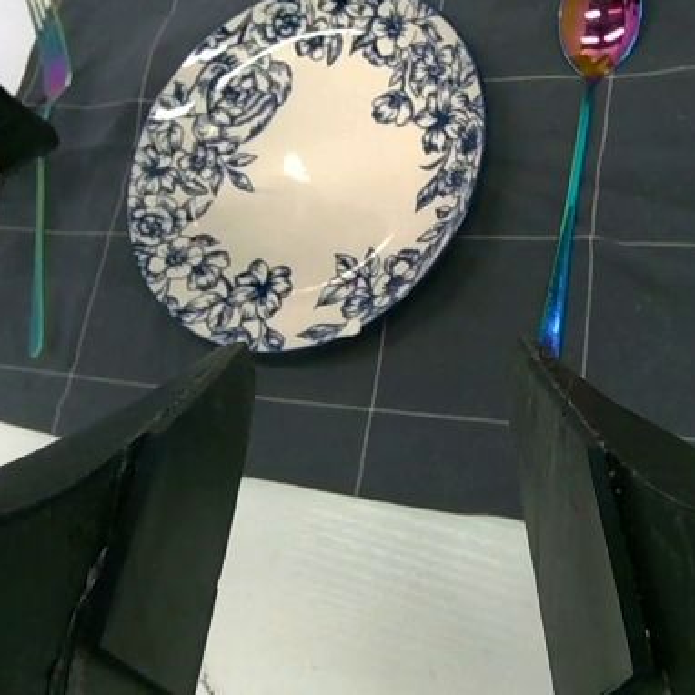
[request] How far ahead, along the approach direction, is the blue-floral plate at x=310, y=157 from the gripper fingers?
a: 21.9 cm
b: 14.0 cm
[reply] a
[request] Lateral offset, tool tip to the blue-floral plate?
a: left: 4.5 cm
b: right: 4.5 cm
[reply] a
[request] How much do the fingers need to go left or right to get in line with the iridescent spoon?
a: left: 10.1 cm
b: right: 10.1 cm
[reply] b
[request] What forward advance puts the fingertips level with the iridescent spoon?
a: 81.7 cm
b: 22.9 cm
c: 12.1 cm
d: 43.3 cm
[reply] b
